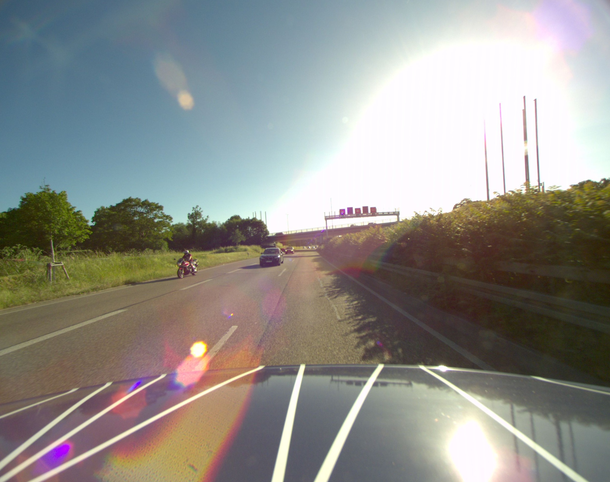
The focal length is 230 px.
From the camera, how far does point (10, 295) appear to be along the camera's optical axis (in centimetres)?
788

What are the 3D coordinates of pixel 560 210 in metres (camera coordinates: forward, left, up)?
(4.05, -4.41, 0.52)

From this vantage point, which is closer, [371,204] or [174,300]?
[174,300]

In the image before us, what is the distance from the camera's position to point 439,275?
6.31m

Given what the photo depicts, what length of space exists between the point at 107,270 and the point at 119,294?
237 inches

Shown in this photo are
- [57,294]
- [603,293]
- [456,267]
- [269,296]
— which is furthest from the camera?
[57,294]

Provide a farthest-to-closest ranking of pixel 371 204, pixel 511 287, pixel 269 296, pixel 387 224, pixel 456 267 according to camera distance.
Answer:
pixel 387 224
pixel 371 204
pixel 269 296
pixel 456 267
pixel 511 287

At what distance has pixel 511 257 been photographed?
422 cm

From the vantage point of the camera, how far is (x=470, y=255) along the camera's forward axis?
511cm

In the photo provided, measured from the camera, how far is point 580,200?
13.2 feet

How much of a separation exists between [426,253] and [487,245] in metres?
2.15

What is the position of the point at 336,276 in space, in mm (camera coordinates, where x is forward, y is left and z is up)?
(12734, -1745, -1949)

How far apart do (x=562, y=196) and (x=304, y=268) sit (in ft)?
47.0

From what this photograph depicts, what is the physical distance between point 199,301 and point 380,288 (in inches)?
255

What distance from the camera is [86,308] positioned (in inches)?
283

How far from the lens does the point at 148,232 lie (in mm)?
60486

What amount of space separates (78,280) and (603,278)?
1683 cm

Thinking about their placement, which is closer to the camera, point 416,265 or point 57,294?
point 416,265

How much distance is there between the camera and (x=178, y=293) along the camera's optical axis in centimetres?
914

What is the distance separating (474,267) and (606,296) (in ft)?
6.50

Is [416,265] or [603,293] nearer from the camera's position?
[603,293]

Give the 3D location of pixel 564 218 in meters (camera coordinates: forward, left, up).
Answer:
(3.94, -4.37, 0.36)

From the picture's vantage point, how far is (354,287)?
30.2 feet
